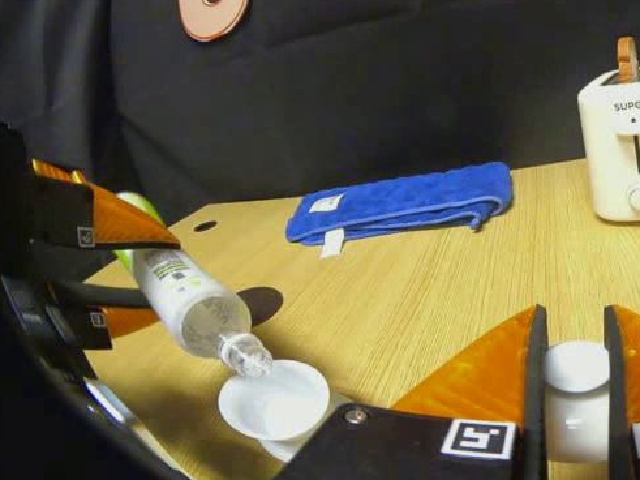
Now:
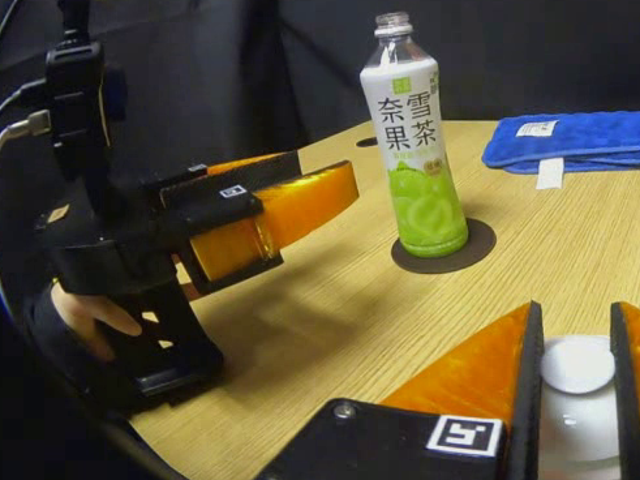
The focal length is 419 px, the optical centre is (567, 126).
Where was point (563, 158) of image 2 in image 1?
[343, 228]
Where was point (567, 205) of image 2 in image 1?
[339, 270]
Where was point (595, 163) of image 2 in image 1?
[369, 230]
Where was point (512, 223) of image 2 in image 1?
[296, 289]
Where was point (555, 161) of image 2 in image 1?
[337, 231]
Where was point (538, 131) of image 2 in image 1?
[326, 205]
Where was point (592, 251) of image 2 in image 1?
[346, 309]
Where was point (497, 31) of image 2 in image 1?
[288, 114]
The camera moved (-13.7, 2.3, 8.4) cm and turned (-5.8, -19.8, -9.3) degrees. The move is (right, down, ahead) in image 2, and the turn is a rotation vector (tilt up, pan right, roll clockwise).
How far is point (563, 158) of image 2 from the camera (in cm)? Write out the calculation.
Same point in image 1: (343, 228)
Lens distortion: too large to triangulate
Estimated depth ~ 54.9 cm
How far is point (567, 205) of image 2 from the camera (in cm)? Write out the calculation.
Same point in image 1: (339, 270)
Lens distortion: too large to triangulate
Estimated depth ~ 43.2 cm
